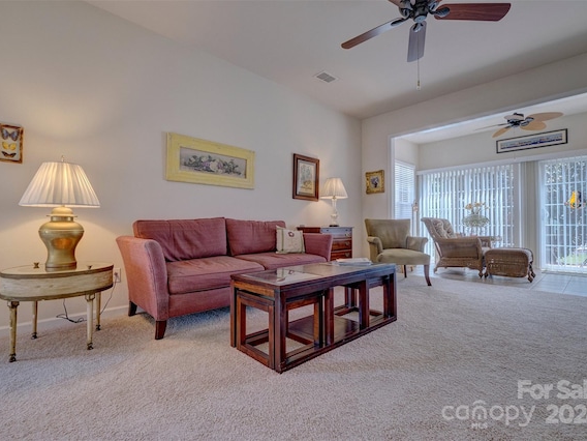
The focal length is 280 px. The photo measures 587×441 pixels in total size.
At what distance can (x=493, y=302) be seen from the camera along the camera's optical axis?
2924mm

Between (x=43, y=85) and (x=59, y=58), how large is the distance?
10.8 inches

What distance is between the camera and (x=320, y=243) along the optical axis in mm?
3373

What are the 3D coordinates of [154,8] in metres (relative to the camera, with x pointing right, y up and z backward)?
(-1.26, 1.92, -2.59)

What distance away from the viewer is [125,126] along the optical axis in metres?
2.70

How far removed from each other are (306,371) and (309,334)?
36cm

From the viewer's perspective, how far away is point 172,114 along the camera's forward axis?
3.00 meters

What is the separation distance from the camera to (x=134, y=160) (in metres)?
2.75

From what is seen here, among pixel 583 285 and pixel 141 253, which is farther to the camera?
pixel 583 285

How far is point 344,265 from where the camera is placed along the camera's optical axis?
2263 mm

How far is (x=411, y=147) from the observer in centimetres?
673

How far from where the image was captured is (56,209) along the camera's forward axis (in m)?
2.04

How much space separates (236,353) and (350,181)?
398cm

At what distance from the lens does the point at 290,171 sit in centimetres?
420

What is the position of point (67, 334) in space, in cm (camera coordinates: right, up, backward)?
(-168, -85, -212)

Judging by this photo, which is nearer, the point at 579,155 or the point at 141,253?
the point at 141,253

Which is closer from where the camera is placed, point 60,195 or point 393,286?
point 60,195

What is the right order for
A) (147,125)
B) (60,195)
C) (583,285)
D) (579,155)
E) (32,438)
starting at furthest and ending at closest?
(579,155) → (583,285) → (147,125) → (60,195) → (32,438)

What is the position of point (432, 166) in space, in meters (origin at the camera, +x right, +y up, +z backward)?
(3.30, 1.29, -6.74)

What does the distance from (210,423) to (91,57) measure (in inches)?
119

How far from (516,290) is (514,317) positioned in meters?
1.28

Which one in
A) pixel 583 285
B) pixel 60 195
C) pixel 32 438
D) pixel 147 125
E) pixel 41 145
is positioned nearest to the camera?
pixel 32 438

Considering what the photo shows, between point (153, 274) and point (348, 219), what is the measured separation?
3726 millimetres
